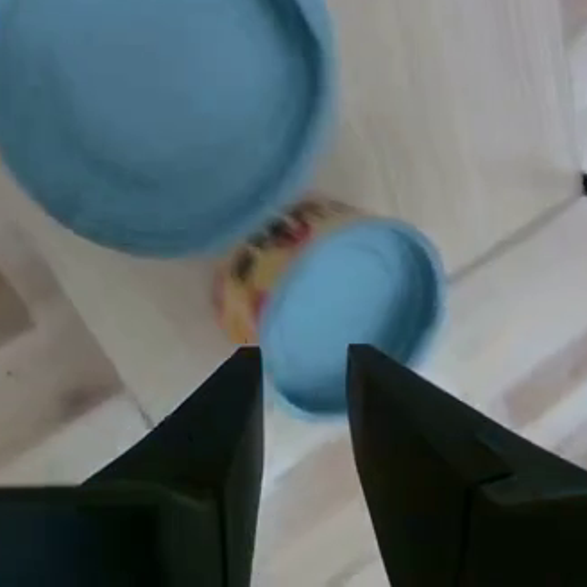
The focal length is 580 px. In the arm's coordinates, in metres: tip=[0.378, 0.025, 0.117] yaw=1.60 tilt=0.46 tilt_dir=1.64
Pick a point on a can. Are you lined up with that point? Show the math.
Can: pixel (330, 283)
Going straight down, the gripper lands at: (173, 261)
Gap right in the picture ≈ 0.037 m
Gap up in the picture ≈ -0.004 m
Picture right, in the arm's axes = (cos(yaw), sin(yaw)) = (cos(1.60), sin(1.60)) = (-0.029, 1.000)
Picture up, in the arm's axes = (-sin(yaw), cos(yaw)) = (-1.000, -0.029)
Move = gap right × picture right + gap up × picture up = 0.037 × (-0.029, 1.000) + (-0.004) × (-1.000, -0.029) = (0.003, 0.037) m
New position = tip + move = (0.378, 0.025) + (0.003, 0.037) = (0.381, 0.062) m
Length of the move = √(0.003² + 0.037²) = 0.037 m
Lined up (within 0.02 m)? 0.037 ≥ 0.02, so no
